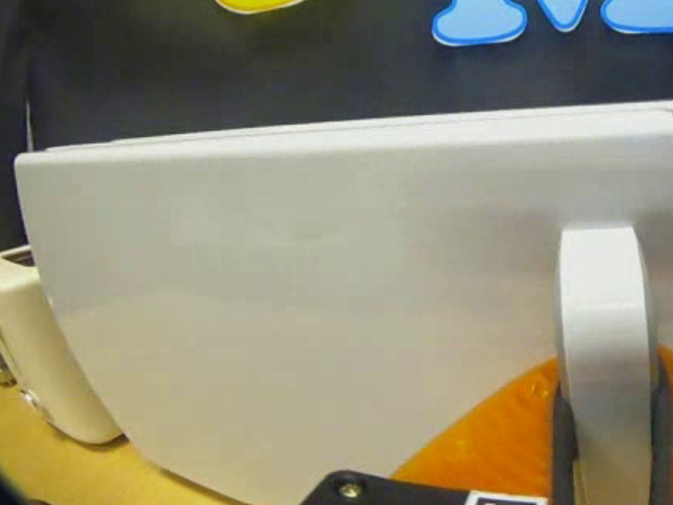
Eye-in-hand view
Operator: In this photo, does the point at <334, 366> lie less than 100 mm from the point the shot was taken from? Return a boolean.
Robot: False
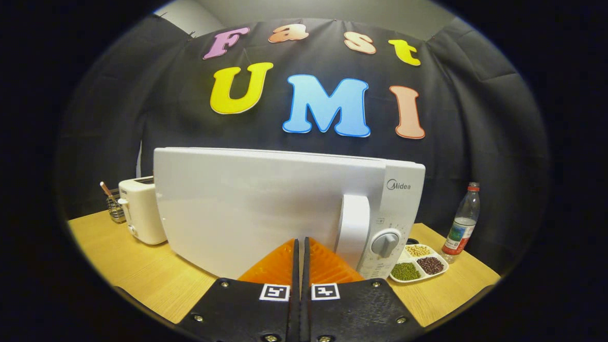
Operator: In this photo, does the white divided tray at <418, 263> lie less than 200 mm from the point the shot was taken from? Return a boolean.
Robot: False
